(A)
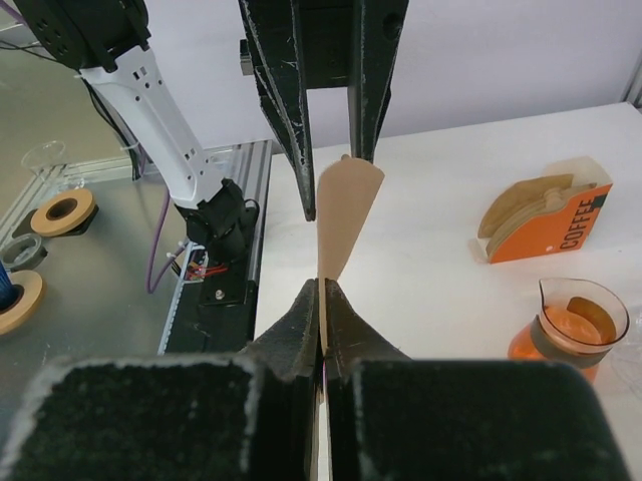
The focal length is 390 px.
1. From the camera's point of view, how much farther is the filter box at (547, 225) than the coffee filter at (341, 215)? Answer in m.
0.34
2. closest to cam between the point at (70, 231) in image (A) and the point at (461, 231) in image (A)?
point at (461, 231) in image (A)
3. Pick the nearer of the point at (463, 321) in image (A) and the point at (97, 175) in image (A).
point at (463, 321) in image (A)
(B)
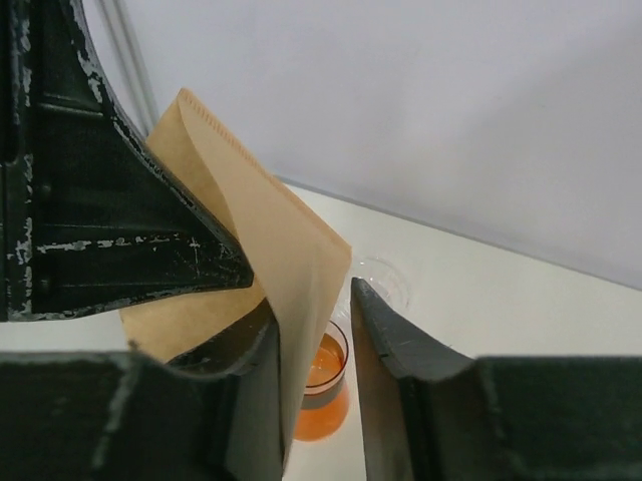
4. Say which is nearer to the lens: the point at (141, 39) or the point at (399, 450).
point at (399, 450)
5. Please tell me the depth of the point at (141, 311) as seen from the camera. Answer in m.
0.15
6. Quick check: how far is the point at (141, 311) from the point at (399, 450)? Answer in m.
0.12
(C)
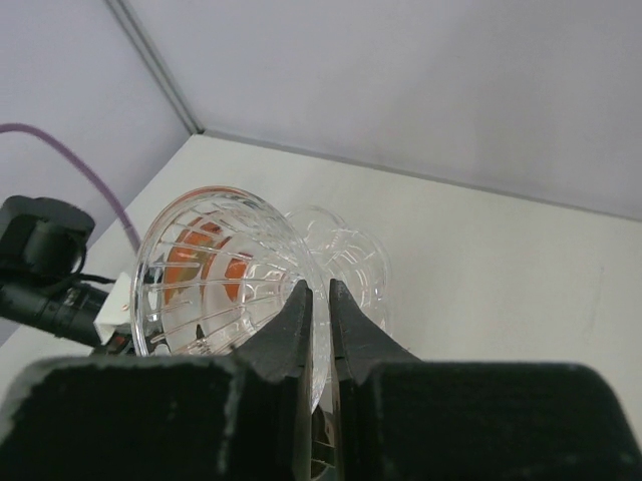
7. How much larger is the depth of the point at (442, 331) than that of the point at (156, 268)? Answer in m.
0.36
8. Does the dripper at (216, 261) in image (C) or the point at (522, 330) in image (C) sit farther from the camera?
point at (522, 330) in image (C)
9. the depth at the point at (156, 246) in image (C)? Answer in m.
0.18
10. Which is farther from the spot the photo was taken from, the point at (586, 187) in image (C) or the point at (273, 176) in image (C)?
point at (273, 176) in image (C)
